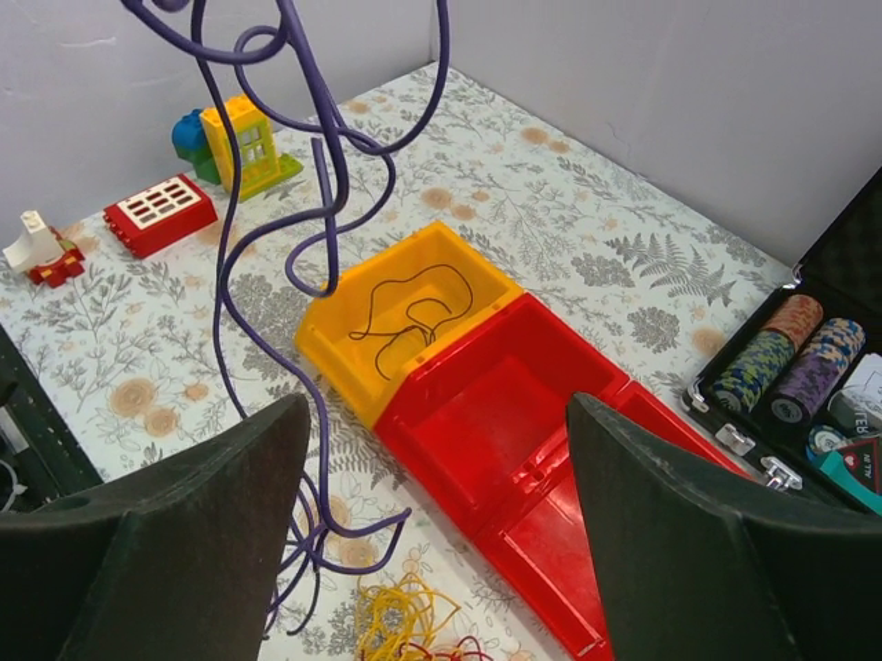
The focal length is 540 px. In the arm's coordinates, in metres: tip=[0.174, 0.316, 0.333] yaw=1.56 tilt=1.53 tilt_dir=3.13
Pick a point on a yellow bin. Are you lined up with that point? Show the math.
Yellow bin: pixel (405, 303)
Where the gripper would land if lowered vertically: (420, 620)
Gap right in the image ≈ -0.023 m
Gap up in the image ≈ 0.294 m
Image right, in the arm's axes = (cos(yaw), sin(yaw)) = (cos(1.56), sin(1.56)) = (0.011, 1.000)
Image up, in the arm's axes = (-sin(yaw), cos(yaw)) = (-1.000, 0.011)
Move = gap right × image right + gap up × image up = -0.023 × (0.011, 1.000) + 0.294 × (-1.000, 0.011) = (-0.294, -0.020) m
Target = tip + move = (0.174, 0.316) + (-0.294, -0.020) = (-0.120, 0.296) m
Length of the move = √((-0.294)² + (-0.020)²) = 0.295 m
Lined up (within 0.02 m)? 0.295 ≥ 0.02, so no
